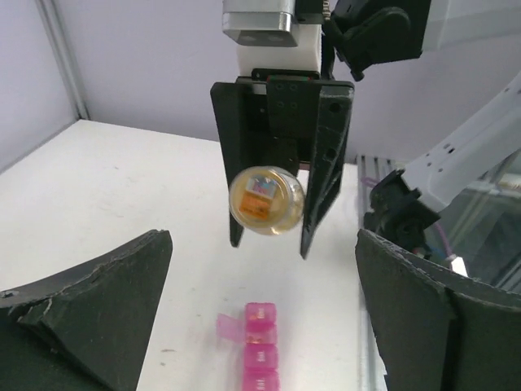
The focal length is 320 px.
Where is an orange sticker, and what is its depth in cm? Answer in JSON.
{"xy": [256, 205], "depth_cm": 19.7}
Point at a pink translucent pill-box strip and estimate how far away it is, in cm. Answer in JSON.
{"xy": [256, 331], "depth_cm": 39.1}
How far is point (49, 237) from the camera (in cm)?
51.1
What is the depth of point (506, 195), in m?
0.640
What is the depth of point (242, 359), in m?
0.385
